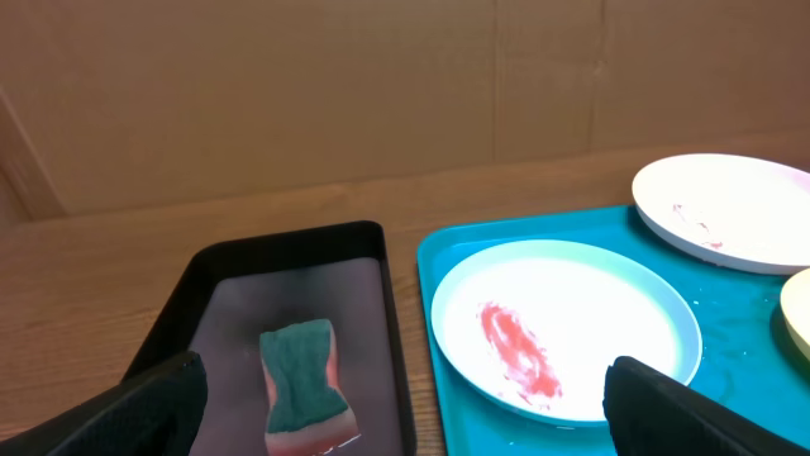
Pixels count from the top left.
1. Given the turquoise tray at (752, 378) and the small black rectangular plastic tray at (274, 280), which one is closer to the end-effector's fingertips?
the turquoise tray
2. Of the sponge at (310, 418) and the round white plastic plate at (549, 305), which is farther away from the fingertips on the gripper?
the round white plastic plate
